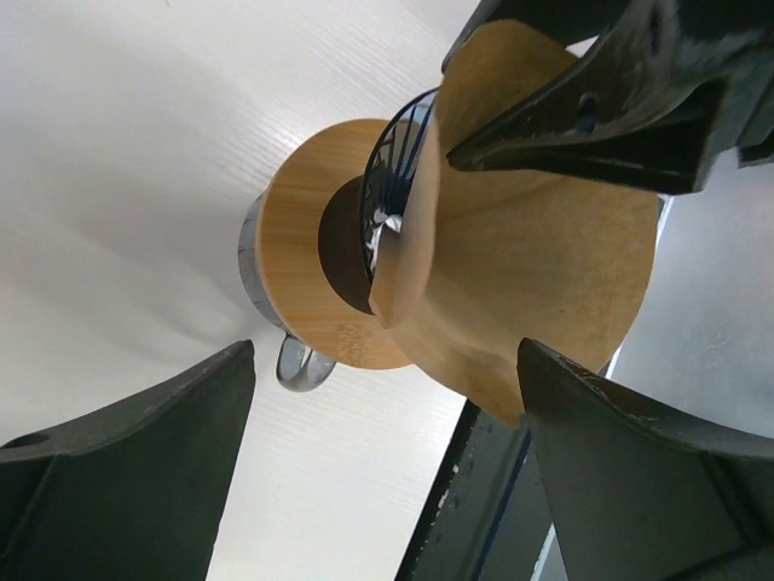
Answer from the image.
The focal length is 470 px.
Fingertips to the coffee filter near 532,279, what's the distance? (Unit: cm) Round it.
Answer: 7
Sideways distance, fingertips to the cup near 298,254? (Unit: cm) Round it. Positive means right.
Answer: -4
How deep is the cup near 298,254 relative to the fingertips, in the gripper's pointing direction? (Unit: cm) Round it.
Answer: 6
